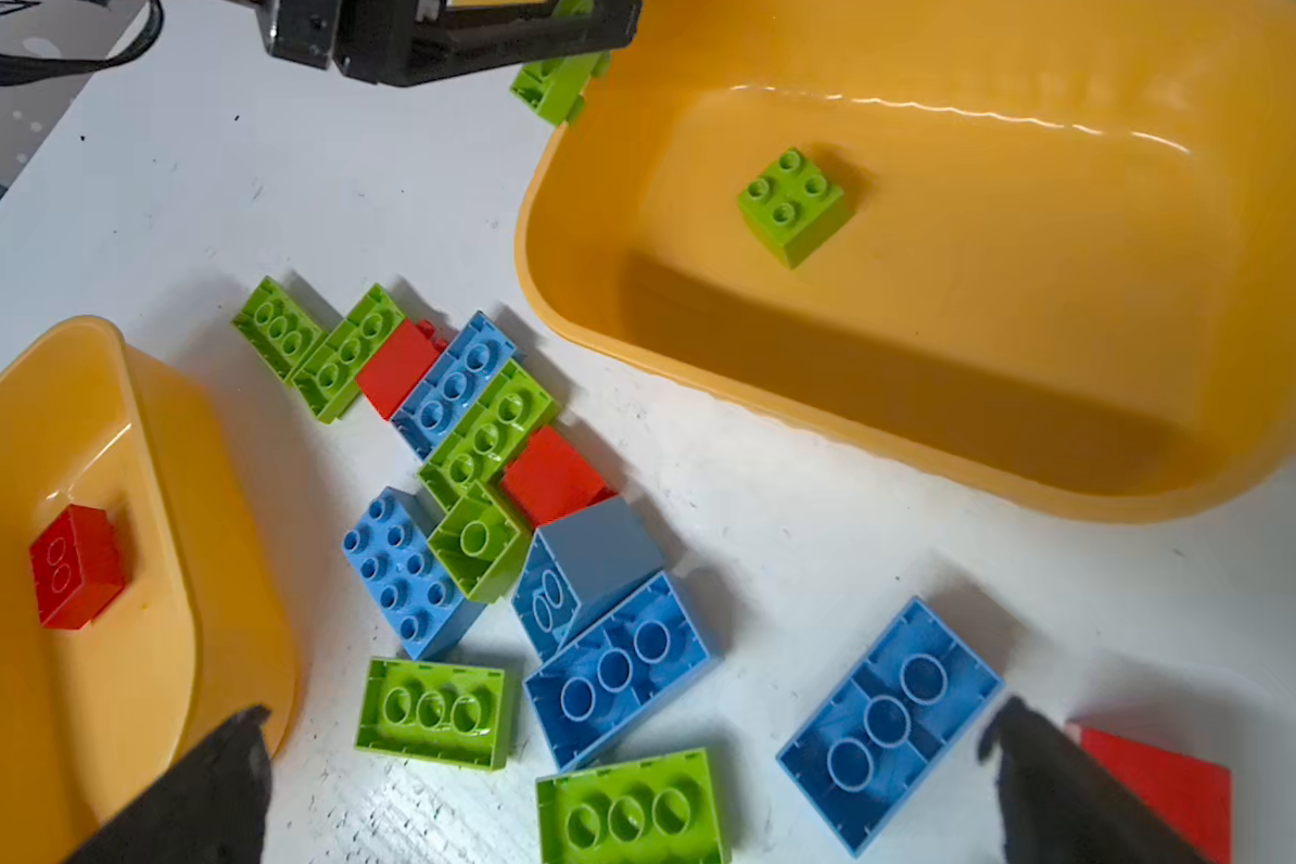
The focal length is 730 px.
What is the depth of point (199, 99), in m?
0.532
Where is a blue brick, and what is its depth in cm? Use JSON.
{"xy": [916, 691], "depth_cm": 22.0}
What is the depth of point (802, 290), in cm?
29.6
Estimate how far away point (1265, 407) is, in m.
0.186
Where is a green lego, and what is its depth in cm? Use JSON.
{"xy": [627, 823], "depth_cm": 24.6}
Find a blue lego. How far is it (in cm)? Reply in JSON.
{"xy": [424, 606], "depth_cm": 29.1}
